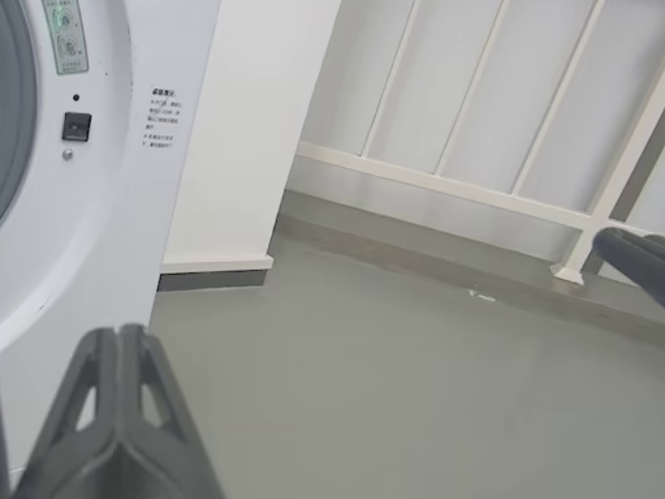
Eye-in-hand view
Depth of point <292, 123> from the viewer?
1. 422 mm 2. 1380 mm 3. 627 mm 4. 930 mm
2
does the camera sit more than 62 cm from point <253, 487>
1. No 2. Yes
2
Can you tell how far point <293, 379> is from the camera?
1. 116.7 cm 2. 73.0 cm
1
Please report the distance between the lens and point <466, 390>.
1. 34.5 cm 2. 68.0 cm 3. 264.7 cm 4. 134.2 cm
4
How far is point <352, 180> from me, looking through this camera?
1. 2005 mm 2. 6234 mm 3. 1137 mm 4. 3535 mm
1
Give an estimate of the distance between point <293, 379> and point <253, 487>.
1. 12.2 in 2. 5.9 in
1
